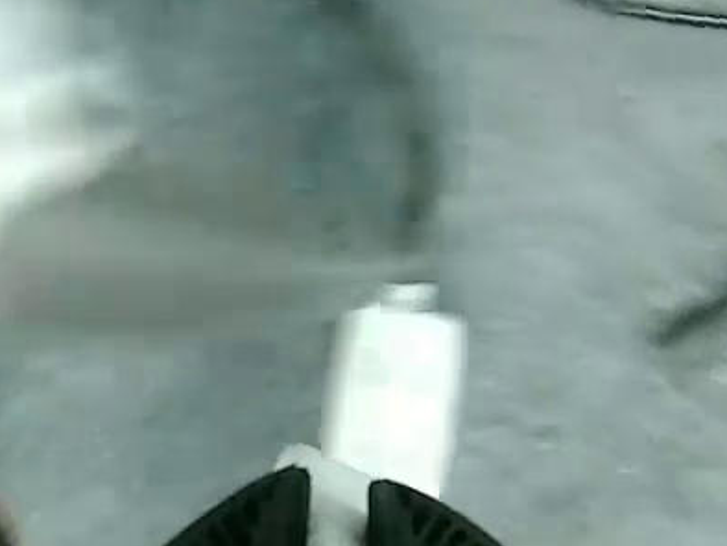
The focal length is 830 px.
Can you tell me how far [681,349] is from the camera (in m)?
0.23

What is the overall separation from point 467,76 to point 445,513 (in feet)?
0.51

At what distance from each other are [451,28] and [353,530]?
6.51 inches

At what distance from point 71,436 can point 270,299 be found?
66 millimetres

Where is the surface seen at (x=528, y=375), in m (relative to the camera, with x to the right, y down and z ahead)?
(0.046, 0.028, 0.228)

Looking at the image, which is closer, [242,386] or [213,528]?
[213,528]

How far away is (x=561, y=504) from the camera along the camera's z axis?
0.22 metres

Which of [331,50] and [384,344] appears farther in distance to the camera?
[331,50]

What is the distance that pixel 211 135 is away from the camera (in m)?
0.24

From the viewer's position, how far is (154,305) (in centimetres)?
23.7

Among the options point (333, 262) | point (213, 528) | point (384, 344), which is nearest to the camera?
point (213, 528)

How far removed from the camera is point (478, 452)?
0.23 metres

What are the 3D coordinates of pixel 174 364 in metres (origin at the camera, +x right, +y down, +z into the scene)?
(-0.053, 0.026, 0.234)

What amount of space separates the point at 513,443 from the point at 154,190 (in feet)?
0.41

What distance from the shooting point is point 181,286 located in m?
0.24

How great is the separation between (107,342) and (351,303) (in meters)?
0.07

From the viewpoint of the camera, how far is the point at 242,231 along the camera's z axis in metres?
0.24

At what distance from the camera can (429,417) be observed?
210 mm

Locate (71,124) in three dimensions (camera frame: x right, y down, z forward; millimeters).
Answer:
(-82, -42, 244)

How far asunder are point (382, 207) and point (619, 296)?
71 millimetres

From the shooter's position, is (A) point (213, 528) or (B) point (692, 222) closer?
(A) point (213, 528)

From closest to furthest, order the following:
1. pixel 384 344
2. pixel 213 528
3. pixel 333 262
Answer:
pixel 213 528 → pixel 384 344 → pixel 333 262

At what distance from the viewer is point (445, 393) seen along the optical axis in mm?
211
